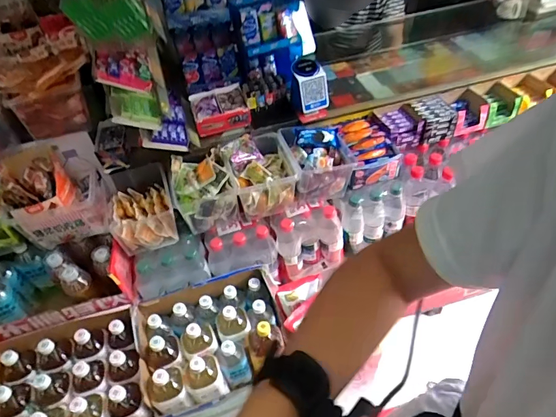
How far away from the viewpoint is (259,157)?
1026 mm

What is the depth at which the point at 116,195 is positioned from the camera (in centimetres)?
103.5

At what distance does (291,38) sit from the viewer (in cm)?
106.1

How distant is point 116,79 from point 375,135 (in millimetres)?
640

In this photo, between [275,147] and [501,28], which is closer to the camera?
[275,147]

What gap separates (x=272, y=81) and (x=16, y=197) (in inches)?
26.94

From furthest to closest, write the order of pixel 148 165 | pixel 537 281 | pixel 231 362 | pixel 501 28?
pixel 501 28 → pixel 148 165 → pixel 231 362 → pixel 537 281

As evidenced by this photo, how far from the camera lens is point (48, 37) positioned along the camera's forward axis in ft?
3.278

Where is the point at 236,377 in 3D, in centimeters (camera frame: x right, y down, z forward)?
(-10.0, 40.5, 94.4)

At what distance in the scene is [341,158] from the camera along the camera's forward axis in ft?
3.330

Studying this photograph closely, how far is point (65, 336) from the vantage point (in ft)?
3.189

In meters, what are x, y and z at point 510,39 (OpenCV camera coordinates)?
(0.819, -0.596, 1.382)

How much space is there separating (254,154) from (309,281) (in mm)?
397

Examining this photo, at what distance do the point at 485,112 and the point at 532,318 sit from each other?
96.8 cm

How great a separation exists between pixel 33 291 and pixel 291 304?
2.291ft

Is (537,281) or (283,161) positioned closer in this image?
(537,281)

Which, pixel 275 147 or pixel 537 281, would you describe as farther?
pixel 275 147

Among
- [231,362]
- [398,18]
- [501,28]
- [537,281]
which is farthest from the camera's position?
[398,18]

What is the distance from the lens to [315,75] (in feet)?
3.314

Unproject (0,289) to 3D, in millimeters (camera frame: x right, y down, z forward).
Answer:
(-660, 193, 943)

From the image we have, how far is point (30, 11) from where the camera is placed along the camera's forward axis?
3.392 ft

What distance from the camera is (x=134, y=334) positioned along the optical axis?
948 mm

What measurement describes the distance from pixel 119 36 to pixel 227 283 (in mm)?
618
